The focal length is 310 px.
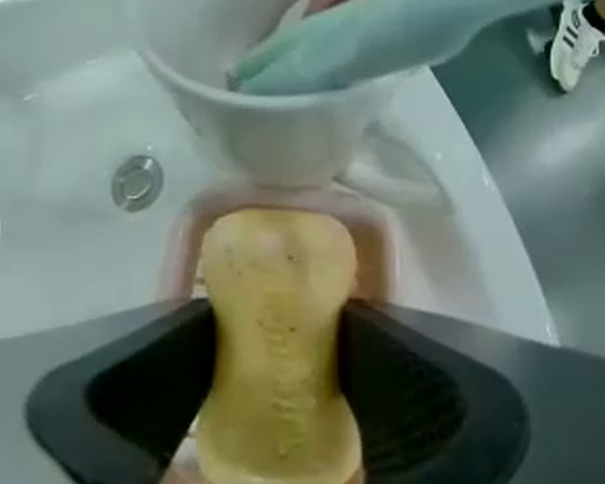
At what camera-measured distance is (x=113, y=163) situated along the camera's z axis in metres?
0.298

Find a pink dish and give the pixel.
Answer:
[374, 253]

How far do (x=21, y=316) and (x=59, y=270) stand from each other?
6.8 cm

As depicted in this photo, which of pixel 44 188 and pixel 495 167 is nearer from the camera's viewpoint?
pixel 44 188

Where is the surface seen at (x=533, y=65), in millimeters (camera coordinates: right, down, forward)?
(710, -478, 731)

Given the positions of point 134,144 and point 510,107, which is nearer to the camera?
point 134,144

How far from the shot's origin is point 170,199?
298 mm

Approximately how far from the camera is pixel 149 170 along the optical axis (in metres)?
0.299

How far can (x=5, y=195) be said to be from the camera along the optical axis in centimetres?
27.4

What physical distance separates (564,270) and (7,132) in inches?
42.74

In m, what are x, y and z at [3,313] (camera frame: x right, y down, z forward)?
(-0.313, 0.099, 0.265)

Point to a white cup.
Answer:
(276, 134)

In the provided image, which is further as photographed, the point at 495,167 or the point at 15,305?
the point at 495,167

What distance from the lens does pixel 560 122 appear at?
2.330ft

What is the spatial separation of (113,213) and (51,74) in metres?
0.198

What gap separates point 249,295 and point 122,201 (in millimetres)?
265

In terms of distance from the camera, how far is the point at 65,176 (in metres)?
0.291

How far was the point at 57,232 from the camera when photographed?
11.22 inches

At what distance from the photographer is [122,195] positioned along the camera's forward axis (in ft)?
0.971
